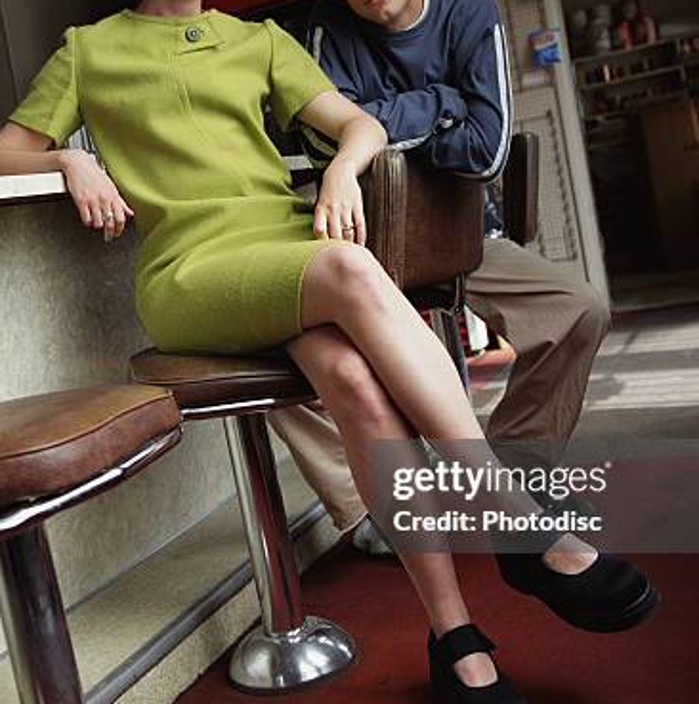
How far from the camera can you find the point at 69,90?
1.69 m

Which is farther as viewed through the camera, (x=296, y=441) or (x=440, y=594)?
(x=296, y=441)

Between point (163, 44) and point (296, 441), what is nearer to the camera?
point (163, 44)

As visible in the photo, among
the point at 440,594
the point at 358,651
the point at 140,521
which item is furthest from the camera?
the point at 140,521

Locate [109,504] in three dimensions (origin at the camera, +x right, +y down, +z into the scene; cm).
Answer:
(-49, 31, 214)

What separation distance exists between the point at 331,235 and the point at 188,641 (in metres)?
0.79

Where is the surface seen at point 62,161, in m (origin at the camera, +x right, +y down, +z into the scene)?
(-0.45, -0.30, 1.59)

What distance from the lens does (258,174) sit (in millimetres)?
1711

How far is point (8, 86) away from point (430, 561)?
4.84m

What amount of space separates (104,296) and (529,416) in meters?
0.95

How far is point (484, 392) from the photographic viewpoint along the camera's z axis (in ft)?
13.6

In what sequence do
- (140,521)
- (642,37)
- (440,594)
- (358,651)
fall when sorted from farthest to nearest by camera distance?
(642,37), (140,521), (358,651), (440,594)

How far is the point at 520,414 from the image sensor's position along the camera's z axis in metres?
2.32

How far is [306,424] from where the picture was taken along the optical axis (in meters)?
2.21

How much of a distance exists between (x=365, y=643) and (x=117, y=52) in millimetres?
1118

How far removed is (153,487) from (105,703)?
2.37ft

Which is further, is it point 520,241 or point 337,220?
point 520,241

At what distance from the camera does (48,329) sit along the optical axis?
1.99 metres

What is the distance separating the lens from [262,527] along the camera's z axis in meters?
1.80

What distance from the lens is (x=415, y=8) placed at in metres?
2.10

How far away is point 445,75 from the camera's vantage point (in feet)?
6.88

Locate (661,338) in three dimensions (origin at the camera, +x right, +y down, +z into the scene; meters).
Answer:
(1.39, -0.06, 4.82)

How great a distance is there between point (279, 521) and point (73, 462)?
788 mm
